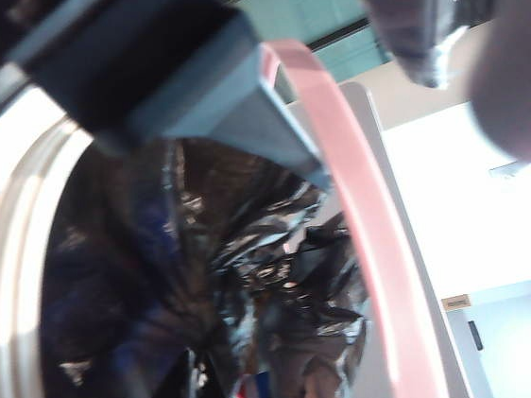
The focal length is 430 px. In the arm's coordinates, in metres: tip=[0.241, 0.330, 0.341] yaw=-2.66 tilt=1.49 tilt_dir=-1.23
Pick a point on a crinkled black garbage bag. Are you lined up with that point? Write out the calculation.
Crinkled black garbage bag: at (166, 260)
Spot straight below the gripper: (193, 343)
Offset right in the image ~ 0.017 m (measured parallel to the ground, though from here the point appears left of the landing spot)
Offset up in the image ~ 0.046 m
Image right, in the arm's axes = (cos(yaw), sin(yaw)) = (cos(-2.66), sin(-2.66)) = (-0.886, -0.463)
Image up, in the arm's axes = (-sin(yaw), cos(yaw)) = (0.463, -0.886)
Move = offset right * image right + offset up * image up = 0.017 * (-0.886, -0.463) + 0.046 * (0.463, -0.886) = (0.006, -0.049) m
New position = tip + move = (0.241, 0.330) + (0.006, -0.049) = (0.247, 0.281) m
Length of the move = sqrt(0.006**2 + (-0.049)**2) = 0.049 m
Lined up (within 0.02 m)? 0.049 >= 0.02, so no
